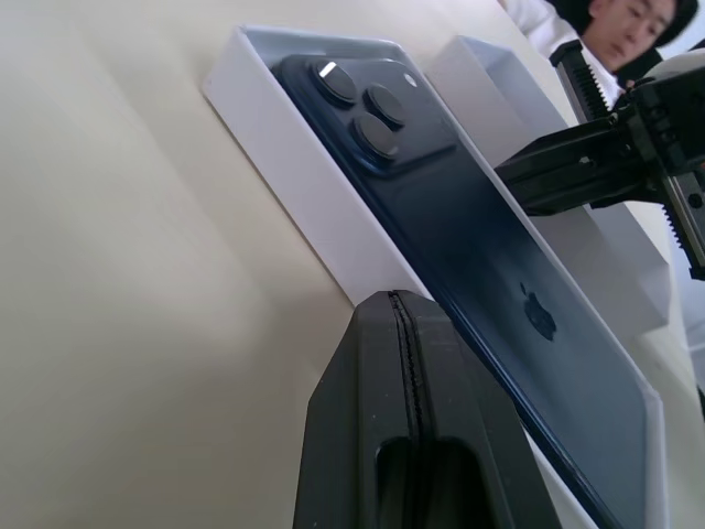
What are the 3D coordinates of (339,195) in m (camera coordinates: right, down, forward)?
(-0.003, -0.018, 0.109)

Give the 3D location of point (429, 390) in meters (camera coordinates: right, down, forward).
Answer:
(0.011, 0.018, 0.062)

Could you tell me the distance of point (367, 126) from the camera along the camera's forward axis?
0.389 feet

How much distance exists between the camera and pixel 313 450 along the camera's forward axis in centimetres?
6.0

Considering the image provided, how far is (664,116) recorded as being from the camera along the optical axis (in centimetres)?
15.8

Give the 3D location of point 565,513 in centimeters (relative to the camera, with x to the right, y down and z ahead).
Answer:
(4.9, 5.7, 9.8)

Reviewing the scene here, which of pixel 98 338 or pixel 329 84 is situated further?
pixel 329 84

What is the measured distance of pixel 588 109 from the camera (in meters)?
0.198

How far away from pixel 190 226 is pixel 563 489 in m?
0.109

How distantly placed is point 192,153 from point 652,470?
166 millimetres

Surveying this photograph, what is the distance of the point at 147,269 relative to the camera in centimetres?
9.7

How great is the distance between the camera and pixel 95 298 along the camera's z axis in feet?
0.289

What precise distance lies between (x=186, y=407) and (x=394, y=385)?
1.87 inches

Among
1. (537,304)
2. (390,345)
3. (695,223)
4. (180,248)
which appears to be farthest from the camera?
(695,223)

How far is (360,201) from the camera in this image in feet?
0.352

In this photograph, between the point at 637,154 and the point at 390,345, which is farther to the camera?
the point at 637,154

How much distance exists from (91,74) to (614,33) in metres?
1.109

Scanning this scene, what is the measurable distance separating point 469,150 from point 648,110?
67 millimetres

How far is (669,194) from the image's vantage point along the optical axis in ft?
0.573

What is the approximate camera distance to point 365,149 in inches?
4.54

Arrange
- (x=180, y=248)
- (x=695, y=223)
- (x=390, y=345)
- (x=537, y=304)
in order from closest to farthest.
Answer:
(x=390, y=345) < (x=180, y=248) < (x=537, y=304) < (x=695, y=223)
